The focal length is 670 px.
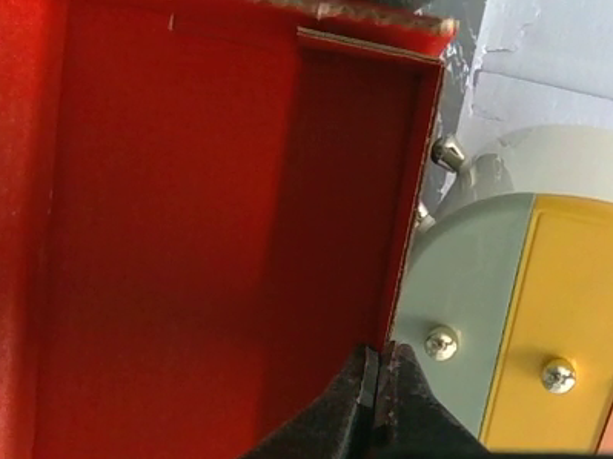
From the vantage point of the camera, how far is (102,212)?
0.504 ft

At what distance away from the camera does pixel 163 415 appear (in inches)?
6.22

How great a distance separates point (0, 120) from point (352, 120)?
0.221 feet

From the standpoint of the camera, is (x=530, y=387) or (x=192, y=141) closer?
(x=192, y=141)

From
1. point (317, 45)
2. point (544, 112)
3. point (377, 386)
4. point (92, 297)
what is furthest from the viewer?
point (544, 112)

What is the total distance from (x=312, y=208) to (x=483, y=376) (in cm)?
32.3

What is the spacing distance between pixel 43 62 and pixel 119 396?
0.242 ft

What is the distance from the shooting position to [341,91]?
0.139 meters

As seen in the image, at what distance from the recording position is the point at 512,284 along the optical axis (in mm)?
396

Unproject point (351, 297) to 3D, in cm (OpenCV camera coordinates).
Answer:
(1.0, 1.5, 14.6)

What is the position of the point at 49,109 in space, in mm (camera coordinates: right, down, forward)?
(-52, -24, 150)

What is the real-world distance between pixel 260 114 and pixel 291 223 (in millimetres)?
24

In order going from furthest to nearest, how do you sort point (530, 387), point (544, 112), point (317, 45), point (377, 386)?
point (544, 112)
point (530, 387)
point (317, 45)
point (377, 386)

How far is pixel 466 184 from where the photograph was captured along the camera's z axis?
0.457 metres

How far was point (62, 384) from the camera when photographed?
0.161m

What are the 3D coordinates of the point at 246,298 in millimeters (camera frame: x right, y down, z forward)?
(-13, 15, 151)

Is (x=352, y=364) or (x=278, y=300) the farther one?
(x=278, y=300)

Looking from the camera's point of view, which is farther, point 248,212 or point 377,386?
point 248,212

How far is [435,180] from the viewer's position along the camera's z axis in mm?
544

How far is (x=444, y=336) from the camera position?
1.380 ft

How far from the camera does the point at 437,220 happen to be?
0.416 meters

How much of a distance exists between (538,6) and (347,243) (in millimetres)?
575
